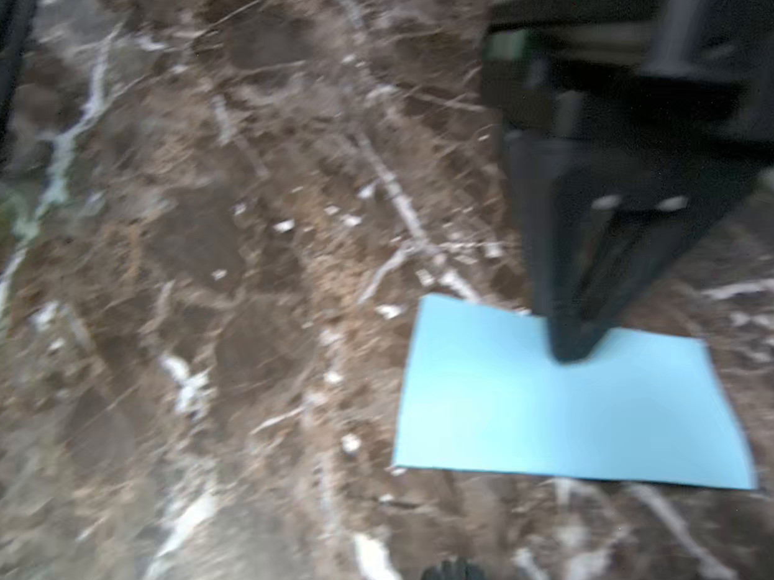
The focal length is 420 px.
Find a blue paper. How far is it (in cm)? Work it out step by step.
Pixel: (628, 414)
Edge pixels: (405, 380), (727, 401)
Span in the image = √((727 − 405)² + (401 − 380)²) = 323 px
Real span ≈ 12.3 cm
Depth = focal length × real span ÷ span in the image = 420 × 12.3 ÷ 323 = 16.0 cm
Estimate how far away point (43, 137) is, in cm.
22.7
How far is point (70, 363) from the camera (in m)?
0.160
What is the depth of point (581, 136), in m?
0.096
